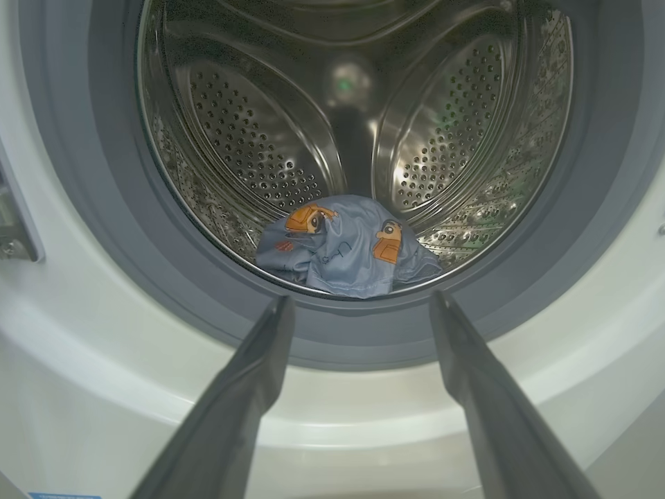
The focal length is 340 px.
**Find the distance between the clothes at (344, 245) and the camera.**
It's 31.3 centimeters away.

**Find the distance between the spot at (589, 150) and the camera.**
It's 18.4 centimeters away.

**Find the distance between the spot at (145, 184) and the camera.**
It's 20.8 centimeters away.

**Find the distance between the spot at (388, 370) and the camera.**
It's 26.5 centimeters away.

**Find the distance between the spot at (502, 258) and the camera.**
It's 24.9 centimeters away.

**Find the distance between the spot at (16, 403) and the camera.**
It's 25.6 centimeters away.

